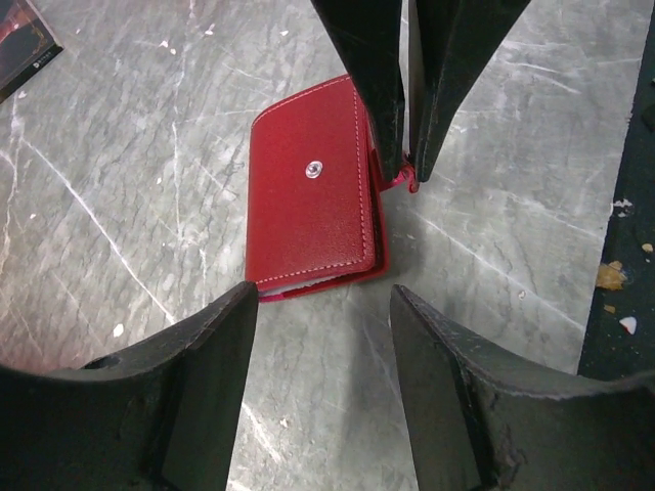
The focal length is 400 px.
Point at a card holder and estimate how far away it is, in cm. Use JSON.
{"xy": [317, 235], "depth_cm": 17.1}
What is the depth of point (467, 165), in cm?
20.2
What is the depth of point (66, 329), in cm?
24.0
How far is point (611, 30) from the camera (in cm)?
20.5
